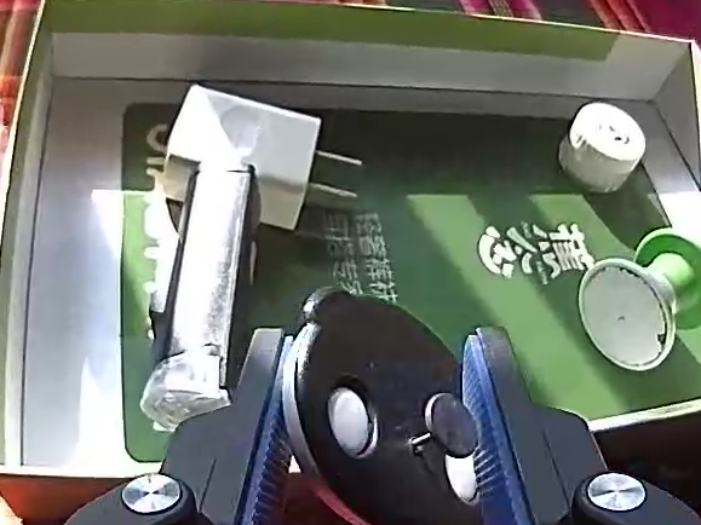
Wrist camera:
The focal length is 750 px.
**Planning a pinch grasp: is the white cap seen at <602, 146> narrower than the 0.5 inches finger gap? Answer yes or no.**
no

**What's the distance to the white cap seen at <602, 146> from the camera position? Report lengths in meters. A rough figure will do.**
0.25 meters

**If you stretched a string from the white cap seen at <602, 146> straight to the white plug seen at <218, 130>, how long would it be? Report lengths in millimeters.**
128 millimeters

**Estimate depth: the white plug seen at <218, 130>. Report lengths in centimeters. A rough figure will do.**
21 centimeters

